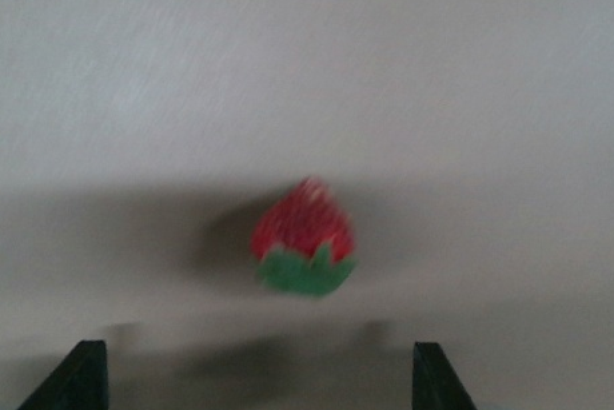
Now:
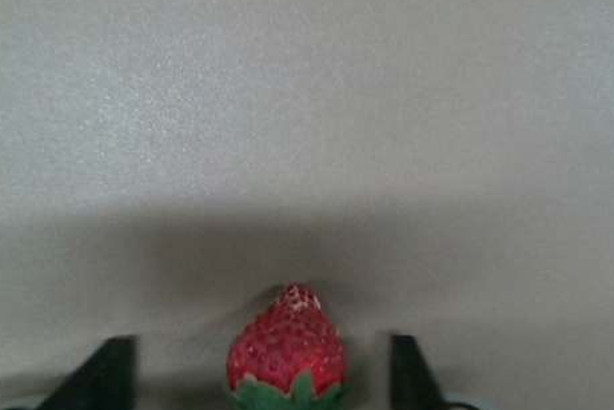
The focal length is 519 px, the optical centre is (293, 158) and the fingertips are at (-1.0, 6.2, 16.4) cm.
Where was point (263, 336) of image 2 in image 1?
[288, 214]
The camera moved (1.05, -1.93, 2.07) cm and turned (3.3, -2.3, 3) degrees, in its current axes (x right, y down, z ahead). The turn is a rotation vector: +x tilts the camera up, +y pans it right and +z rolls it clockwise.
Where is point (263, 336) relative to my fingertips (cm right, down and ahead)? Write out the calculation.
Same point in image 1: (288, 214)
Lens distortion: small
Corrected for the turn = (288, 214) rotated by (-3.3, 2.3, -3) degrees = (313, 244)
Disparity in y = 244 - 336 = -92 px
Pixels from centre = 244 - 158 = 86 px
Depth = (focal length * move down - pixels from centre * move ahead) / disparity = (519 * (-1.93) - 86 * 2.07) / (-92) = (-1001.67 - 178.02) / (-92) = -1179.69 / (-92) = 12.8 cm
Right of the camera = (x - centre x) * depth / focal length = (263 - 293) * 12.8 / 519 = -0.7 cm
Down from the camera = (y - centre y) * depth / focal length = (336 - 158) * 12.8 / 519 = 4.4 cm
Offset = (right, down, depth) - fingertips = (-0.7, 4.4, 12.8) - (-1.0, 6.2, 16.4) = (0.3, -1.8, -3.6) cm
Between the fingers? no
